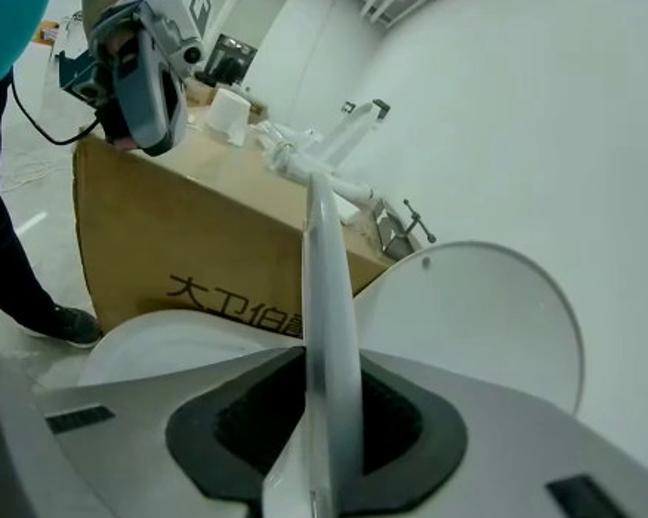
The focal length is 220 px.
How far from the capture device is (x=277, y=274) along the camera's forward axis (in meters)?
0.401

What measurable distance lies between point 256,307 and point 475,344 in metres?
0.389

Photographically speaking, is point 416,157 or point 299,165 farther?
point 416,157

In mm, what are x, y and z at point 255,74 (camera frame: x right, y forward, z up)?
(-1095, 2740, 2883)

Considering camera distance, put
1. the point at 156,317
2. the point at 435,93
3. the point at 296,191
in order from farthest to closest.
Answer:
the point at 435,93, the point at 296,191, the point at 156,317

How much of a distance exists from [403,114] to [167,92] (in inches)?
53.06

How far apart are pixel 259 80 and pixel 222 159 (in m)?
3.622

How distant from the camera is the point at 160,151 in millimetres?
136

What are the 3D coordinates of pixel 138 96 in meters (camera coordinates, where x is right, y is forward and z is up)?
(-0.133, 0.105, 0.112)

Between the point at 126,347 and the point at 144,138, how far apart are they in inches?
15.08

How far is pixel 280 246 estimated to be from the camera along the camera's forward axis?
36.2 centimetres

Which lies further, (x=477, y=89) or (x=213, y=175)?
(x=477, y=89)

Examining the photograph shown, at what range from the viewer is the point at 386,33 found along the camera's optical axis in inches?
91.57

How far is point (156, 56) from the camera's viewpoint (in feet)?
0.359

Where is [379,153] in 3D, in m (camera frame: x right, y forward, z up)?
(0.335, 1.216, 0.628)

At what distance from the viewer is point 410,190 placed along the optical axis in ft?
2.741

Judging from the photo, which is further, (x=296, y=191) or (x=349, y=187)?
(x=349, y=187)

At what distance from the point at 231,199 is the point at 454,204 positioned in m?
0.618

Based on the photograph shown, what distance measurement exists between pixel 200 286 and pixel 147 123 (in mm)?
347

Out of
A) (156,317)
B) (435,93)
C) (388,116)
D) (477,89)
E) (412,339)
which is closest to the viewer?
(412,339)

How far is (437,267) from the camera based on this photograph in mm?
313

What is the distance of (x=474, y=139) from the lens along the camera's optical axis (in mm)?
592

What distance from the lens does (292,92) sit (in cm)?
292.4
